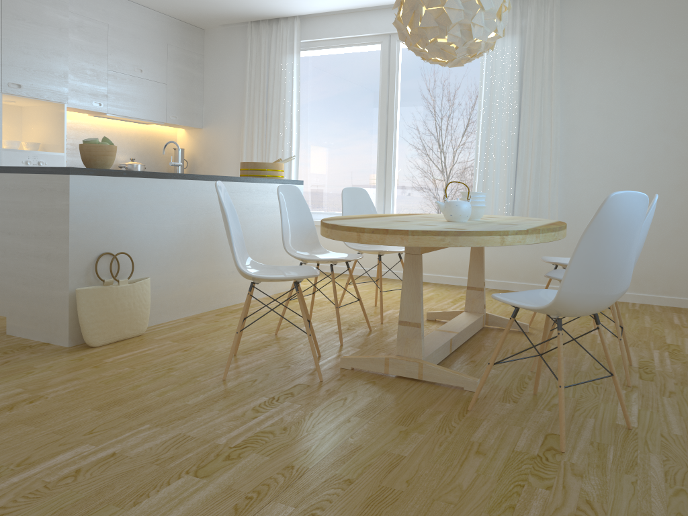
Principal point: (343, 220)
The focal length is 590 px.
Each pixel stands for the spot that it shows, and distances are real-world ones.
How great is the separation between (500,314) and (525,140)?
1.75 m

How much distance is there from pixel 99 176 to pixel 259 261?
1.68 m

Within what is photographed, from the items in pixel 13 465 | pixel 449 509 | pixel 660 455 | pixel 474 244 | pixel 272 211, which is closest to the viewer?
pixel 449 509

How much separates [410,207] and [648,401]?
3.59 metres

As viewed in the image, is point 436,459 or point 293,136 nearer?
point 436,459

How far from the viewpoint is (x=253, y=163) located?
495 cm

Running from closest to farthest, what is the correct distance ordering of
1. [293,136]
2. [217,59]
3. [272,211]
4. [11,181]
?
[11,181] → [272,211] → [293,136] → [217,59]

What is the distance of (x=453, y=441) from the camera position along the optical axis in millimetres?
2098

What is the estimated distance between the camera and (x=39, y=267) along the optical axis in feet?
10.6

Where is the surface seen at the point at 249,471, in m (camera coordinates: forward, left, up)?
(1.83, 0.29, -0.77)

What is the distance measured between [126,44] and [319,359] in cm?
431

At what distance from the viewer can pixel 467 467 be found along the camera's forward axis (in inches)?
74.8

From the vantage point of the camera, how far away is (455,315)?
13.2 feet

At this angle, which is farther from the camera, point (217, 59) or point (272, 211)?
point (217, 59)

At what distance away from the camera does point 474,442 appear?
2094mm

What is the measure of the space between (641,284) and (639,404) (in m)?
2.77

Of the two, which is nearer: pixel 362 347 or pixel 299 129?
pixel 362 347

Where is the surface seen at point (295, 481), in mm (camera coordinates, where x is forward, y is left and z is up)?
(1774, 143, -779)

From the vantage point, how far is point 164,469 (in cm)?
182

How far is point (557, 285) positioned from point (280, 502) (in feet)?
13.8

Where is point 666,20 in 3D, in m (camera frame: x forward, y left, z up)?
(4.85, -2.63, 1.63)

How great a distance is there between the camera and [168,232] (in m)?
3.76

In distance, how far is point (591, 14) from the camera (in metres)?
5.10
